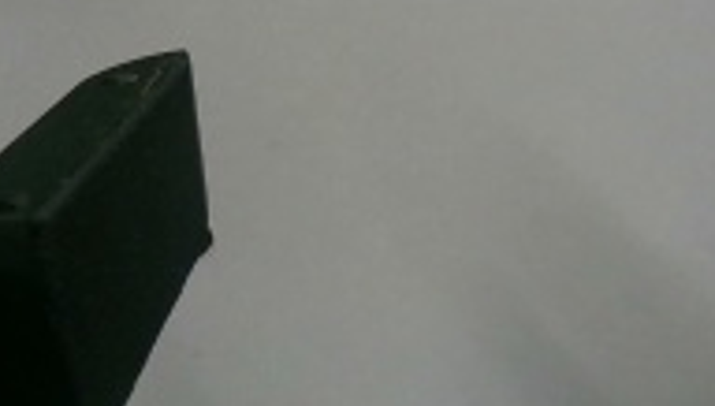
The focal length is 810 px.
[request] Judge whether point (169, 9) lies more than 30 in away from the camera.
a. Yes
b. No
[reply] b
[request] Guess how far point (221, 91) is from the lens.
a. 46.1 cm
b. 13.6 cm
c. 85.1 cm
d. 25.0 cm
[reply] d
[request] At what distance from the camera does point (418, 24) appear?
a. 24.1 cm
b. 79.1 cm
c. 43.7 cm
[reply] a
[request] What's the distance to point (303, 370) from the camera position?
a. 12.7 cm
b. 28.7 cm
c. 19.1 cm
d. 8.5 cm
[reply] c
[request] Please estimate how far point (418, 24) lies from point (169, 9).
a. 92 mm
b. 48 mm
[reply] a
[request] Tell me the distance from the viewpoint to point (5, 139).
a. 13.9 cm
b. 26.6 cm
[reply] b
